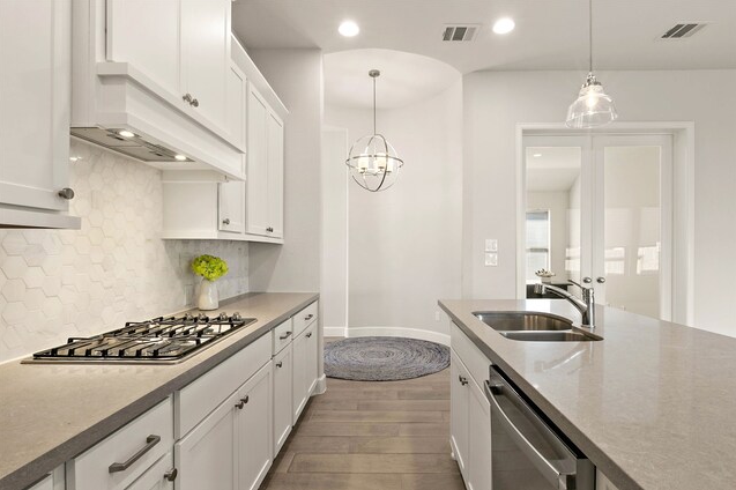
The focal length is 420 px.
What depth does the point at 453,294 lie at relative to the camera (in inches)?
202

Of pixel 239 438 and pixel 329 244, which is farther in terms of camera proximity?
pixel 329 244

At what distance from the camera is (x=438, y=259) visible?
5.36 meters

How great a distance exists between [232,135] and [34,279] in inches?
42.4

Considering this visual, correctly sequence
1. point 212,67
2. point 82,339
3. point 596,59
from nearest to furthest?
point 82,339, point 212,67, point 596,59

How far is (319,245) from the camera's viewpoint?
3.56m

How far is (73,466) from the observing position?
0.81 meters

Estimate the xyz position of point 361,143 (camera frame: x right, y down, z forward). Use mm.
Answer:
(-96, -1411, 5840)

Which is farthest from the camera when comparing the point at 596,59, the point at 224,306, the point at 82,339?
the point at 596,59

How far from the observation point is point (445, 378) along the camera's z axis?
4.03m

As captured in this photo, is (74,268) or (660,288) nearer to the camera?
(74,268)

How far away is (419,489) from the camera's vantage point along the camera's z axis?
7.16ft

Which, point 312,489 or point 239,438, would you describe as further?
point 312,489

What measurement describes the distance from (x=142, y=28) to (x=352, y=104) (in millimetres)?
4493

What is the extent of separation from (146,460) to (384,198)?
4.95 meters

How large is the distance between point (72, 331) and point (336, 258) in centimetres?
436

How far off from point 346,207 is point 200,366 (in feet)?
15.2

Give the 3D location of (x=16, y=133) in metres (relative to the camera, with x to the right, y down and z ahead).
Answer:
(-0.81, -0.26, 0.97)

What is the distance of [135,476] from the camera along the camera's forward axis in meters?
1.01

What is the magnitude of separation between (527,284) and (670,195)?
5.46 feet

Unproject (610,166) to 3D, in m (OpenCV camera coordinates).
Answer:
(2.44, -0.78, 4.21)

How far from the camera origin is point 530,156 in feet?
14.0

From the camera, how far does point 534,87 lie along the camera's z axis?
13.5 feet
